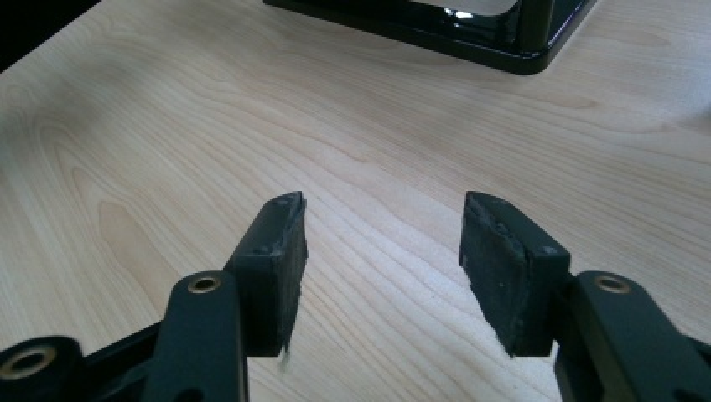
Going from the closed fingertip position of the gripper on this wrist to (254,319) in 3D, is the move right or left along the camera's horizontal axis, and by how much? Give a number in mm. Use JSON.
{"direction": "left", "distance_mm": 30}

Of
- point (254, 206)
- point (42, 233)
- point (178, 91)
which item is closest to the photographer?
point (254, 206)

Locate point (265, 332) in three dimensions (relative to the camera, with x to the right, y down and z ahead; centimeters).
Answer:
(-1.8, 2.7, 7.5)

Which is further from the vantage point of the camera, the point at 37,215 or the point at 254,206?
the point at 37,215

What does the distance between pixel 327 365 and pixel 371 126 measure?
13.9cm

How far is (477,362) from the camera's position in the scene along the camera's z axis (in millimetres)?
147

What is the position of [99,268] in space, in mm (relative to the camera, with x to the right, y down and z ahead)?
(-160, 42, 228)

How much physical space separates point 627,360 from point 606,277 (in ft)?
0.070

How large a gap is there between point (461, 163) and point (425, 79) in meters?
0.072

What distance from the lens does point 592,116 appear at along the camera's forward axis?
0.624ft

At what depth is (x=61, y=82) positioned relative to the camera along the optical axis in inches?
14.57

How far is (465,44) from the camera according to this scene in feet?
0.749

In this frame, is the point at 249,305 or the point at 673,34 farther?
the point at 673,34

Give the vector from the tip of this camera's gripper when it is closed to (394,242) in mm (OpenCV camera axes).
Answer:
(12, 12, 71)

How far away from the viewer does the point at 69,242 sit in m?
0.248

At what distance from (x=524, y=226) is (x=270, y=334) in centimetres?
6.0

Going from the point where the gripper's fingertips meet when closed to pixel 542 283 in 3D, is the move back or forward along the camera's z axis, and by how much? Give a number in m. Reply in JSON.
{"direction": "back", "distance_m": 0.041}

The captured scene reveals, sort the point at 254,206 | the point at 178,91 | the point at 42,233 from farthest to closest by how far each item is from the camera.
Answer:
the point at 178,91 > the point at 42,233 > the point at 254,206

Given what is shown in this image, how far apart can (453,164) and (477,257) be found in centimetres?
11.2

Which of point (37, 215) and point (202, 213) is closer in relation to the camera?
point (202, 213)

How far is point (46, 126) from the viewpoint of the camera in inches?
13.17

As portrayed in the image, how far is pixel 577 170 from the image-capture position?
6.99 inches

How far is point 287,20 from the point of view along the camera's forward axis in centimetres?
31.7

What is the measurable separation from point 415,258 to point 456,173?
0.174 ft

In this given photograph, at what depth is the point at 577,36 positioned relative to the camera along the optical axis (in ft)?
0.724

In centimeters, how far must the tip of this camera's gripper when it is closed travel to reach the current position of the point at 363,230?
8.0

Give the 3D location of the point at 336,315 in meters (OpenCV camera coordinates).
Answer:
(-0.008, 0.054, 0.173)
